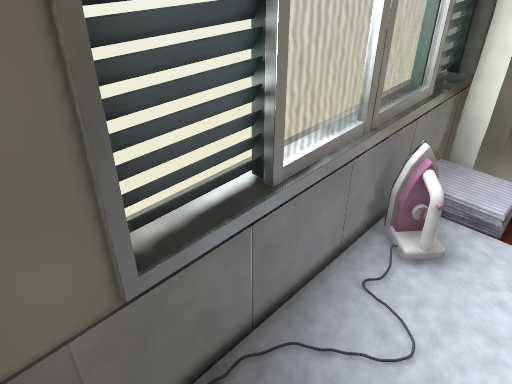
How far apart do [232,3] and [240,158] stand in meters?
1.65

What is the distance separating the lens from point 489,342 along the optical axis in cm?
80.1

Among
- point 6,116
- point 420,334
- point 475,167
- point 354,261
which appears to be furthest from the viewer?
point 475,167

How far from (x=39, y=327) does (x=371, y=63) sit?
748mm

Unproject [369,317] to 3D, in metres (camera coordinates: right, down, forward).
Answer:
(0.238, 0.263, 0.853)

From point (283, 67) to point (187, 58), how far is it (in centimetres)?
15.5

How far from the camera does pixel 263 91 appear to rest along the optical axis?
0.67m

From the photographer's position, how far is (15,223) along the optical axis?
0.41 meters

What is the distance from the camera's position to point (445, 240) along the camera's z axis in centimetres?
106.8

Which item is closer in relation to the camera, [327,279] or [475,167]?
[327,279]

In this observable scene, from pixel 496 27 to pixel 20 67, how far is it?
118.2 cm

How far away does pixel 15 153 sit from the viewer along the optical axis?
38.0 cm

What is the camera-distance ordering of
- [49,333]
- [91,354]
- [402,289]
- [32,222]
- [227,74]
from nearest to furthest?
[32,222]
[49,333]
[91,354]
[227,74]
[402,289]

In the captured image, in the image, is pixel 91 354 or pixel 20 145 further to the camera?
pixel 91 354

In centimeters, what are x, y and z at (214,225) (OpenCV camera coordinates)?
(-6.5, 5.2, 63.8)

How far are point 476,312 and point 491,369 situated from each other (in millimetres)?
138

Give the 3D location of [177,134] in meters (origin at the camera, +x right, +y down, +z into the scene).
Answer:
(-0.350, -0.257, 1.818)

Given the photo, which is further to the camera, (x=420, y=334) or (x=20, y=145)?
(x=420, y=334)

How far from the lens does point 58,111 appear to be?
0.40 metres

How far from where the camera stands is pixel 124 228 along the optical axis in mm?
493

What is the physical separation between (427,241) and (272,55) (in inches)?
24.19

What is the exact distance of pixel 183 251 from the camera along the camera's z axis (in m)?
0.59

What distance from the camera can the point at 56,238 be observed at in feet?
1.46
